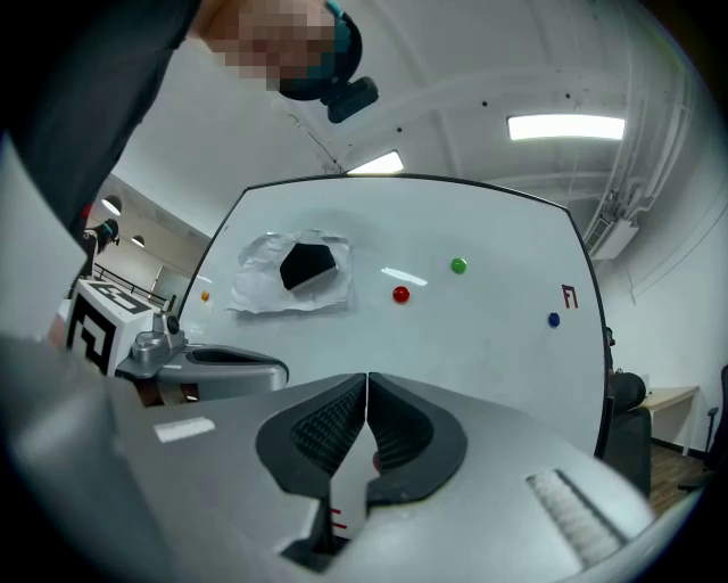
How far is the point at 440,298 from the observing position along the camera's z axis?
11.84 inches

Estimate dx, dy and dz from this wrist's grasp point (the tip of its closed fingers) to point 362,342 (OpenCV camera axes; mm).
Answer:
(0, 40, 183)

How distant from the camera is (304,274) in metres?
0.32

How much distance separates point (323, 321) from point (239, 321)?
0.21 meters

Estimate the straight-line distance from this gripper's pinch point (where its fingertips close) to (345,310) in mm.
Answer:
212

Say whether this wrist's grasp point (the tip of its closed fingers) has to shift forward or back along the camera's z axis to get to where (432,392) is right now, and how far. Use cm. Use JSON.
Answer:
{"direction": "back", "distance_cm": 3.5}

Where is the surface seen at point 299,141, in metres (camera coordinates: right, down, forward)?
(-0.786, -1.731, 1.589)

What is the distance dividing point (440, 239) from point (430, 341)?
21.6 centimetres

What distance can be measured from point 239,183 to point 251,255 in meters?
2.79

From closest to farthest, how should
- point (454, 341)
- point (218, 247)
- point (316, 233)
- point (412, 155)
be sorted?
point (454, 341)
point (316, 233)
point (218, 247)
point (412, 155)

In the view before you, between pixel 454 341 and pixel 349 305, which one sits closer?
pixel 454 341

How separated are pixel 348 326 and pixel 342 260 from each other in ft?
0.45

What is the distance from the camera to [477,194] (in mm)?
395

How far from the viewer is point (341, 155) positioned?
208.5 cm

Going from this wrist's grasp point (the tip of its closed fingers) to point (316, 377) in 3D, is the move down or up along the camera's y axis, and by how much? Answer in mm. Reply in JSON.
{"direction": "down", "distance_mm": 102}

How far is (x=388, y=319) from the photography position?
299 mm

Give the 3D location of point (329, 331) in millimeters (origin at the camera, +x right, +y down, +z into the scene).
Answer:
(-68, 79, 304)

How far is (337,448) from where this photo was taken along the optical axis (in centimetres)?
7.0

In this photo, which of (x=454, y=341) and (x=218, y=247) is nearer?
(x=454, y=341)

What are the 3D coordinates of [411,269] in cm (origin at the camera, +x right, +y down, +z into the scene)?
(8.8, -3.8, 33.1)

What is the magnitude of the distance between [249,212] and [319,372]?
1.833 feet

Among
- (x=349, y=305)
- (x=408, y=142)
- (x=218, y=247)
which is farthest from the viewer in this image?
(x=408, y=142)

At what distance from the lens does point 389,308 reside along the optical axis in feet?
1.01

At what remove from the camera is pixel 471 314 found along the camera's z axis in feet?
0.92

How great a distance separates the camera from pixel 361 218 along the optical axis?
0.40 meters

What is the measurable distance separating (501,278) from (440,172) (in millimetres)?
2633

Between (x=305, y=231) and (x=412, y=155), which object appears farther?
(x=412, y=155)
